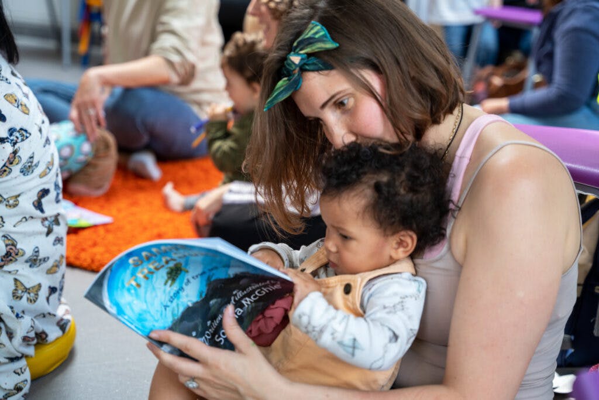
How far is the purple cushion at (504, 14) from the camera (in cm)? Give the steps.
Endpoints: (474, 11), (542, 17)
Real size: about 37.1 cm
Size in the image = sqrt((542 - 474)^2 + (17 - 11)^2) = 68 px
Focal length: about 640 px
Depth = focal length * real size / size in the image = 640 * 37.1 / 68 = 349.2 cm
